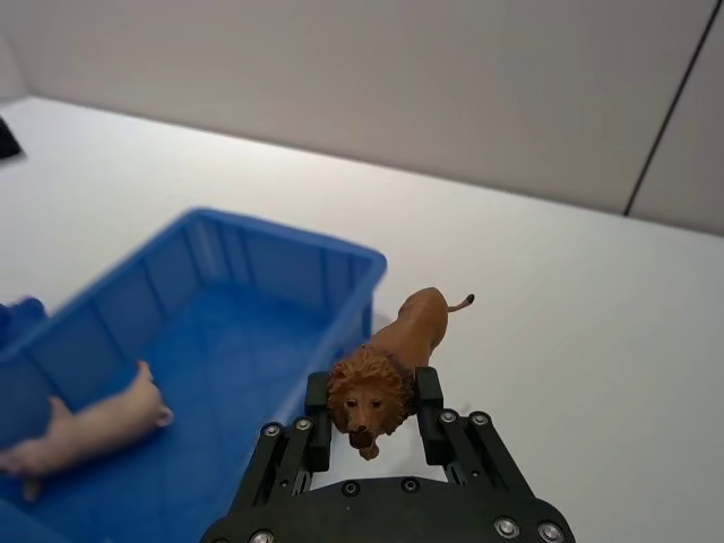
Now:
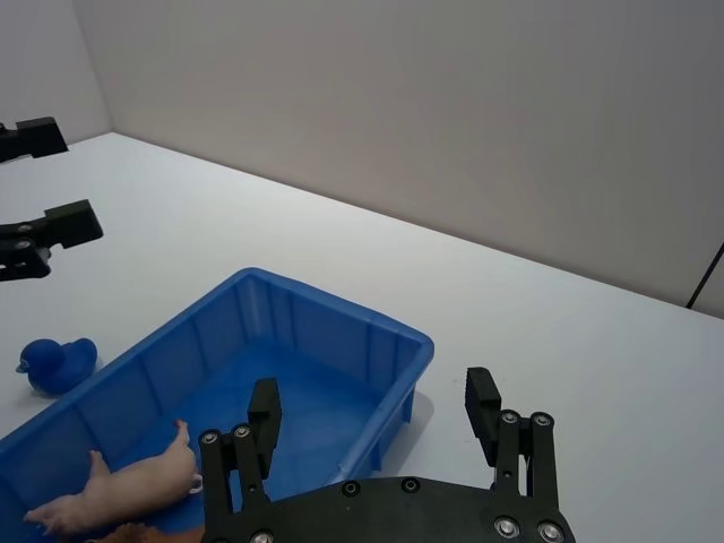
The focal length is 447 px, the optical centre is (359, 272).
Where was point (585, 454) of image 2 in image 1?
[536, 349]
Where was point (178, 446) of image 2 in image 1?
[141, 383]
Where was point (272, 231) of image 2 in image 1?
[218, 181]
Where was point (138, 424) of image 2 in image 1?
[98, 370]
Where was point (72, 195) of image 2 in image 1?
out of view
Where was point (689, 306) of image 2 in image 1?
[626, 212]
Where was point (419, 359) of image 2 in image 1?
[371, 274]
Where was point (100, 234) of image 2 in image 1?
[21, 154]
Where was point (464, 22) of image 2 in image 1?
out of view
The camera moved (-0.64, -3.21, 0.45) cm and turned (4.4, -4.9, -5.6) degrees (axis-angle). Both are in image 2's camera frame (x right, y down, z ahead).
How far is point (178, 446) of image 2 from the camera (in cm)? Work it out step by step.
In image 1: (141, 383)
Lens distortion: small
With the camera's turn undone = (141, 383) rotated by (-4.4, 4.9, 5.6) degrees = (172, 395)
Parallax in y = 395 − 446 = -51 px
Pixels from centre = 395 − 272 = 123 px
Depth = (focal length × move down − pixels from centre × move ahead) / parallax = (447 × (-3.21) − 123 × 0.45) / (-51) = (-1434.87 − 55.35) / (-51) = -1490.22 / (-51) = 29.2 cm
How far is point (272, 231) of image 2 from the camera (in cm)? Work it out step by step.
In image 1: (218, 181)
Lens distortion: small
With the camera's turn undone = (218, 181) rotated by (-4.4, 4.9, 5.6) degrees = (268, 207)
Parallax in y = 207 − 231 = -24 px
Pixels from centre = 207 − 272 = -65 px
Depth = (focal length × move down − pixels from centre × move ahead) / parallax = (447 × (-3.21) − (-65) × 0.45) / (-24) = (-1434.87 − (-29.25)) / (-24) = -1405.62 / (-24) = 58.6 cm
